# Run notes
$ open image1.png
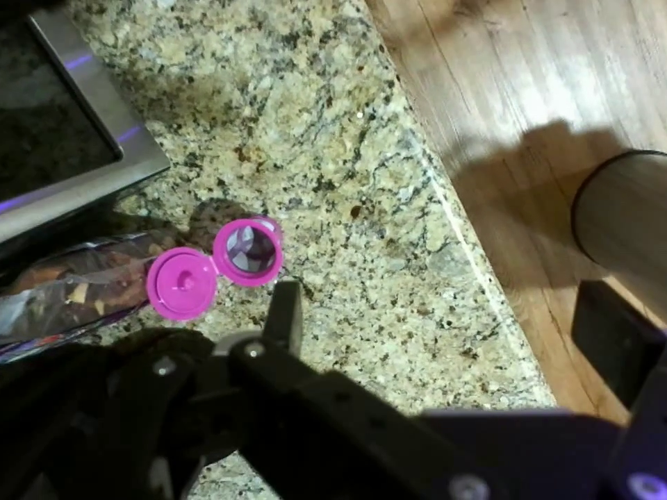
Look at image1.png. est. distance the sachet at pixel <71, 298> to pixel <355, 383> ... 25.8 centimetres.
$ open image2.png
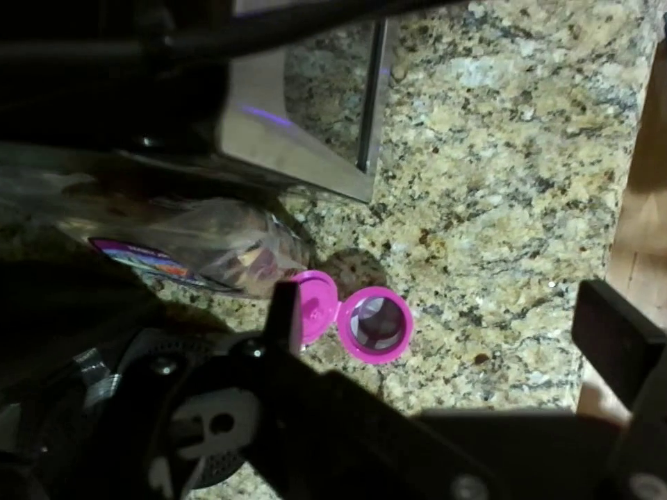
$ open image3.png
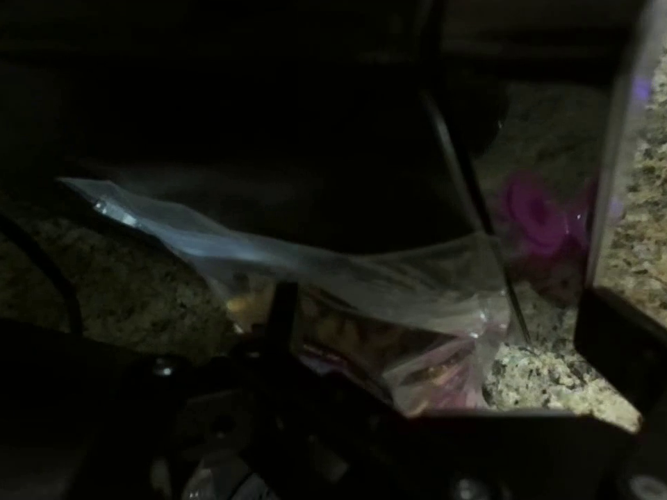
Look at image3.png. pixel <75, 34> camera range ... 9.8 centimetres.
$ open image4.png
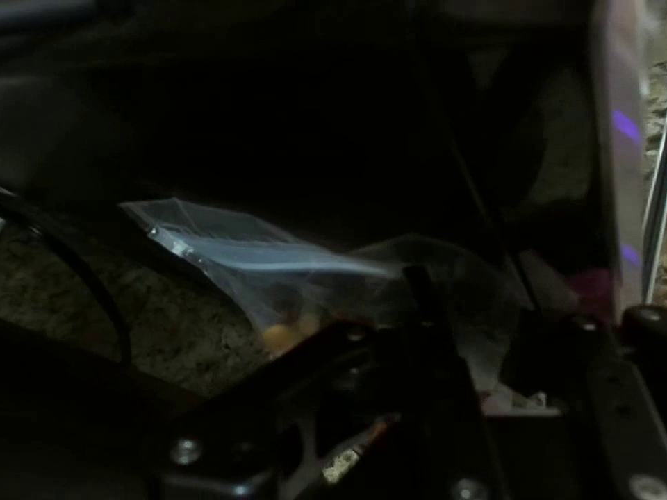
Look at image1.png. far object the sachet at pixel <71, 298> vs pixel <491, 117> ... Pixel <491, 117>.
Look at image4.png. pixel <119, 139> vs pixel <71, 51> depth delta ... 4.3 centimetres.
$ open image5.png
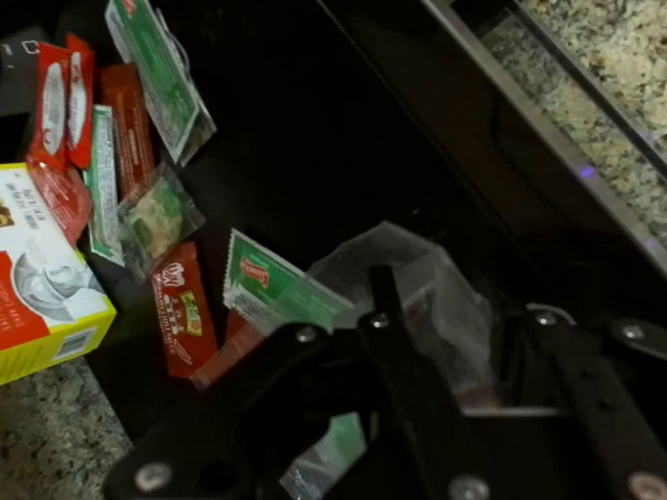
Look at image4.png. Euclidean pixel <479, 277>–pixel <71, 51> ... 12.2 centimetres.
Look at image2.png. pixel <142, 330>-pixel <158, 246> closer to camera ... Pixel <158, 246>.
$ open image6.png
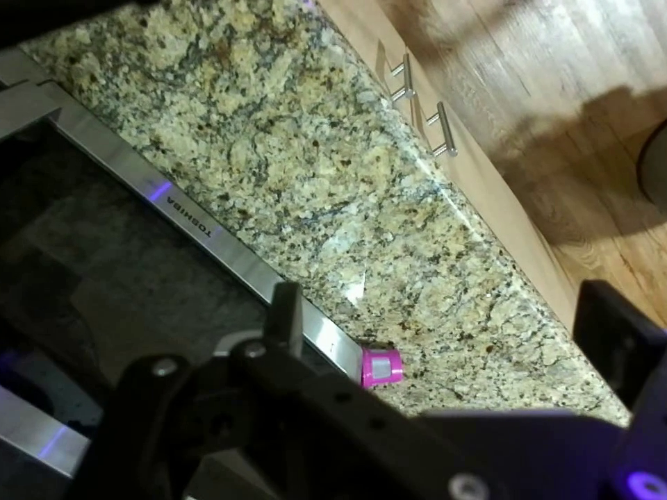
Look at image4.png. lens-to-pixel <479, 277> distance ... 14.9 centimetres.
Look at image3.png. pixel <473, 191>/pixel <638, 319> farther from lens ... Pixel <638, 319>.
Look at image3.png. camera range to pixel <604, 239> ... 12.0 centimetres.
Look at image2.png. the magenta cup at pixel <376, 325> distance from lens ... 39.8 centimetres.
